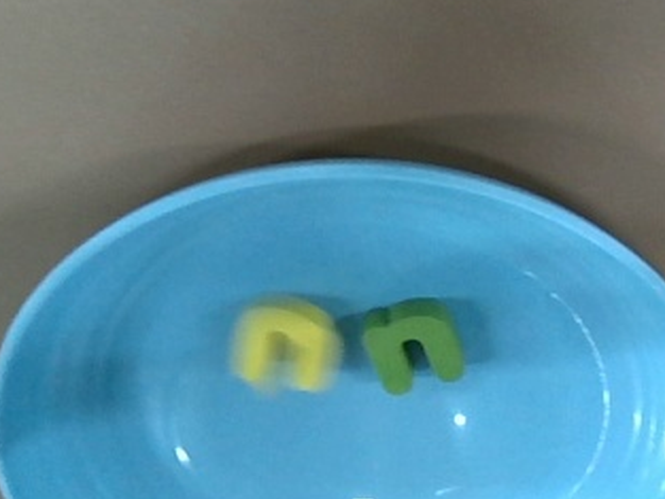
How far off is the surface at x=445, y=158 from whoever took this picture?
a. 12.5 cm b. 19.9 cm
b

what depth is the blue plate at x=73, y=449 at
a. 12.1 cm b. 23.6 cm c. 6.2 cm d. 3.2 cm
b

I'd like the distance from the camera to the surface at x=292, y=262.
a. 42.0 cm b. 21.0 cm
b

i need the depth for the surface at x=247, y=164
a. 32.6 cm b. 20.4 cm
b

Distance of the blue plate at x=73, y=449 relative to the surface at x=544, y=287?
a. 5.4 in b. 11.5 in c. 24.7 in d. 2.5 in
a

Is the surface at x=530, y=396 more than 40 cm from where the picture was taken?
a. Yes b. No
b

